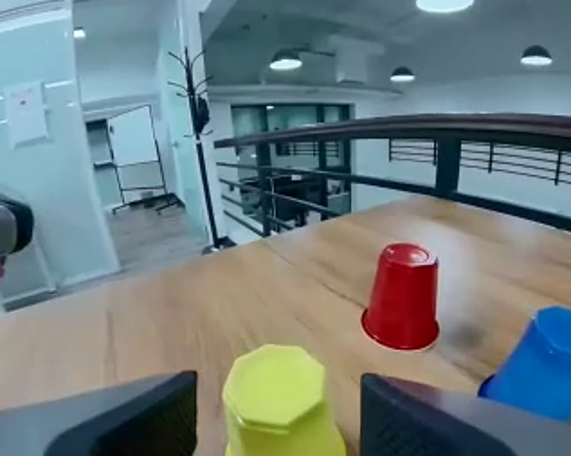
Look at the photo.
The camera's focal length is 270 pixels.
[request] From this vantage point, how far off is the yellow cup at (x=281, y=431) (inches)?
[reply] Maybe 3.7 inches.
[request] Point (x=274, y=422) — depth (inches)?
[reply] 3.6 inches.
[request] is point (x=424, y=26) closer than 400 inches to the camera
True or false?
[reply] True
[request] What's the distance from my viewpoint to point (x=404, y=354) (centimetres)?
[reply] Approximately 21.0 centimetres.
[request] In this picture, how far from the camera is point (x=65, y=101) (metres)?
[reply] Maybe 1.663 metres.
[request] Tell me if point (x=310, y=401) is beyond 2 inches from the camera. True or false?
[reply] True
